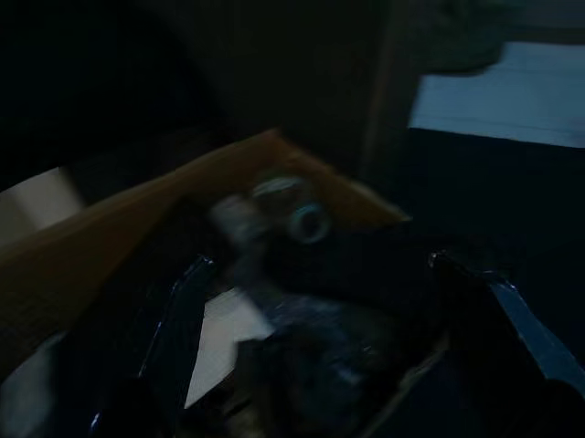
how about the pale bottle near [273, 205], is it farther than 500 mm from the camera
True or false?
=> False.
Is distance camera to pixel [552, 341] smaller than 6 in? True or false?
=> True.
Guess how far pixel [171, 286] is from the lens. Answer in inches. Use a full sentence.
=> The camera sees pixel [171, 286] at a depth of 3.2 in.
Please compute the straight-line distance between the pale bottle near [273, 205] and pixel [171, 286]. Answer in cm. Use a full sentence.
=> Measured in 3D, the distance from the pale bottle near [273, 205] to pixel [171, 286] is 32.0 cm.
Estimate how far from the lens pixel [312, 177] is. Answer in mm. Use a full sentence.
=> The camera sees pixel [312, 177] at a depth of 432 mm.
